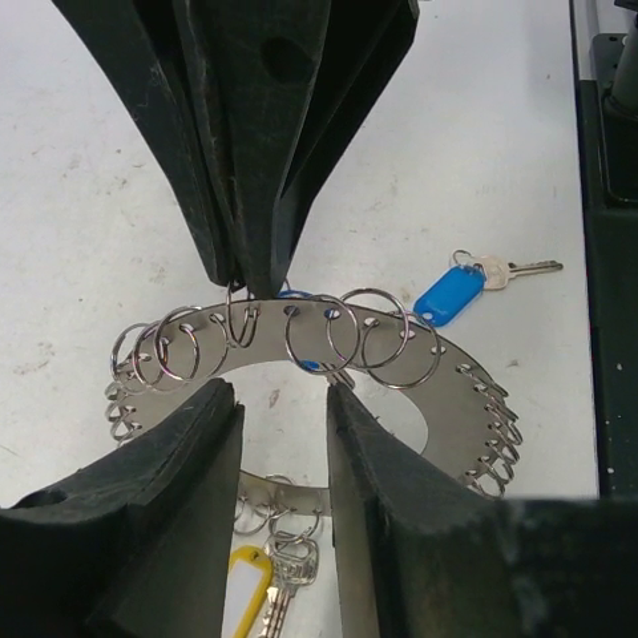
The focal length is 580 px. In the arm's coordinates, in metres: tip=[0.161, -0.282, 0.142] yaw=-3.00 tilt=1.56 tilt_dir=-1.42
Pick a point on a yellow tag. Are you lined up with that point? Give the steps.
Yellow tag: at (249, 565)
Going straight down, the gripper lands at: (320, 550)
Error right in the image ≈ -0.032 m
Error up in the image ≈ -0.006 m
Image right, in the arm's axes = (cos(yaw), sin(yaw)) = (cos(-3.00), sin(-3.00)) = (-0.990, -0.141)
Image up, in the arm's axes = (-sin(yaw), cos(yaw)) = (0.141, -0.990)
Move = error right × image right + error up × image up = -0.032 × (-0.990, -0.141) + (-0.006) × (0.141, -0.990) = (0.031, 0.010) m
Goal = tip + move = (0.161, -0.282) + (0.031, 0.010) = (0.192, -0.272) m
Distance to move = √(0.031² + 0.010²) = 0.033 m
Lined up (within 0.02 m)? 0.033 ≥ 0.02, so no
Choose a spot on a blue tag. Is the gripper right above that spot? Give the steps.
Blue tag: at (456, 289)
Going straight down, the gripper lands at: (320, 550)
Error right in the image ≈ 0.078 m
Error up in the image ≈ 0.139 m
Image right, in the arm's axes = (cos(yaw), sin(yaw)) = (cos(-3.00), sin(-3.00)) = (-0.990, -0.141)
Image up, in the arm's axes = (-sin(yaw), cos(yaw)) = (0.141, -0.990)
Move = error right × image right + error up × image up = 0.078 × (-0.990, -0.141) + 0.139 × (0.141, -0.990) = (-0.058, -0.149) m
Goal = tip + move = (0.161, -0.282) + (-0.058, -0.149) = (0.103, -0.431) m
Distance to move = √((-0.058)² + (-0.149)²) = 0.160 m
Lined up (within 0.02 m)? 0.160 ≥ 0.02, so no
